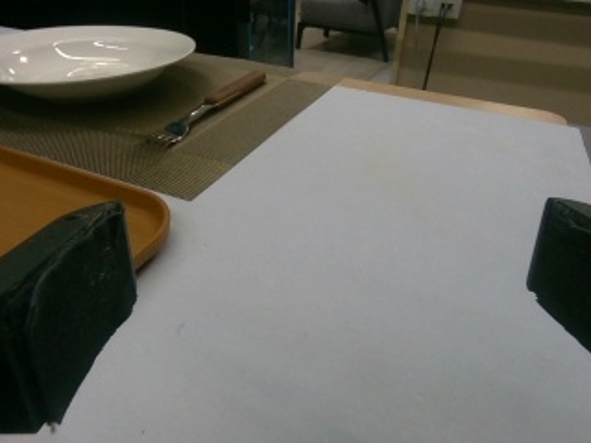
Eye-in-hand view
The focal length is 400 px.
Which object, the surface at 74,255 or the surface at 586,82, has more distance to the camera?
surface at 586,82
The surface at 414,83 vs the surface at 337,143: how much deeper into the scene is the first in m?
1.13
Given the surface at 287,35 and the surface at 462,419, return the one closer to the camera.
surface at 462,419
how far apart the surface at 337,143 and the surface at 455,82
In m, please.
1.27
